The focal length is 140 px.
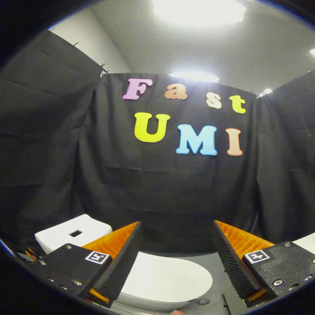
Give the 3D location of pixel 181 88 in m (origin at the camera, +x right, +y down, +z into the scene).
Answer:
(0.226, -0.853, 1.374)

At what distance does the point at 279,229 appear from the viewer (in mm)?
618

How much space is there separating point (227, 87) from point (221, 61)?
1719 mm

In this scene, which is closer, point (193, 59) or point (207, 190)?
point (207, 190)

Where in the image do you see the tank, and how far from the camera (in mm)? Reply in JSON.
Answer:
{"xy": [72, 234], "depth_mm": 409}

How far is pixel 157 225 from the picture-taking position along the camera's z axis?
3.435 feet

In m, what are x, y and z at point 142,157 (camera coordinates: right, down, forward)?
(-0.126, 0.005, 1.179)

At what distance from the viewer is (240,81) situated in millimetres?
2606

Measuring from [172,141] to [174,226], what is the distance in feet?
2.685

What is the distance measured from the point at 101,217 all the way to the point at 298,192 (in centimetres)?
154.4

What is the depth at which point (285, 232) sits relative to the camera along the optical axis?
0.556m

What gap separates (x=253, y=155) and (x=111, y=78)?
1746 millimetres

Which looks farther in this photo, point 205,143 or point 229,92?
point 229,92

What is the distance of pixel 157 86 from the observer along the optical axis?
1.376 metres

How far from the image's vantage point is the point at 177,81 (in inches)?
55.34

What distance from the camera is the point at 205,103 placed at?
132.1cm

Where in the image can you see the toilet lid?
(166, 280)

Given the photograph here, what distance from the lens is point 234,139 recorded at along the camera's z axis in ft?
3.947

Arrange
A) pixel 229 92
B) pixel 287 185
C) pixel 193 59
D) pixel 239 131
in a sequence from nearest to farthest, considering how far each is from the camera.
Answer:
pixel 287 185, pixel 239 131, pixel 229 92, pixel 193 59
